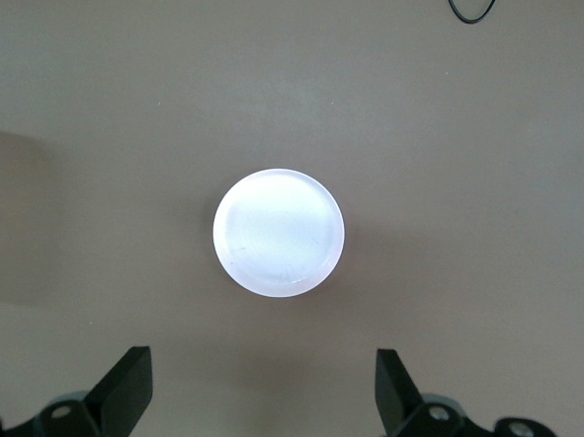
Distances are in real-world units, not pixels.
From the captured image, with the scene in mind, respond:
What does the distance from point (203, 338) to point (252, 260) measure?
0.149m

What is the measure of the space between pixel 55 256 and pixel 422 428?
0.613 m

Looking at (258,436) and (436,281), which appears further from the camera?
(258,436)

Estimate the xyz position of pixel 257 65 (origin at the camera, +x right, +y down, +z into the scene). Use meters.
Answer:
(-0.048, -0.211, 0.525)

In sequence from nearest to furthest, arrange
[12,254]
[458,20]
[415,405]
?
[415,405] → [458,20] → [12,254]

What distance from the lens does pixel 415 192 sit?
0.546m

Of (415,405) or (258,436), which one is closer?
(415,405)

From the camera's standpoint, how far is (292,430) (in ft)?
1.992

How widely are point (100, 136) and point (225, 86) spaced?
0.194 m

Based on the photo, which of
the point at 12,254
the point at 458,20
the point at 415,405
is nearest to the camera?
the point at 415,405

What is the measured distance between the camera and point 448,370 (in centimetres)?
58.6

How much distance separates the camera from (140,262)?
571 mm

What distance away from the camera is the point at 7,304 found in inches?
23.03

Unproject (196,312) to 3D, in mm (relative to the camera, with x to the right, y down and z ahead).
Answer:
(-146, 143, 580)

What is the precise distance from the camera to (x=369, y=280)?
0.567 meters

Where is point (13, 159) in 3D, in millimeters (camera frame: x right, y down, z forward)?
(-405, -86, 551)

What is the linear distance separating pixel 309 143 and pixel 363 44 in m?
0.151

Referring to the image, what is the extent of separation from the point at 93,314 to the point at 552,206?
70.2 cm

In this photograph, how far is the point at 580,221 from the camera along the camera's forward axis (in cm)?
54.7

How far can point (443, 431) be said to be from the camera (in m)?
0.097

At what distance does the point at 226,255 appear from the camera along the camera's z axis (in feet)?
1.819

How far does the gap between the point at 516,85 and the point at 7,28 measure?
2.312ft

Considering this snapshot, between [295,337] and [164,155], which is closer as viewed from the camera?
[164,155]
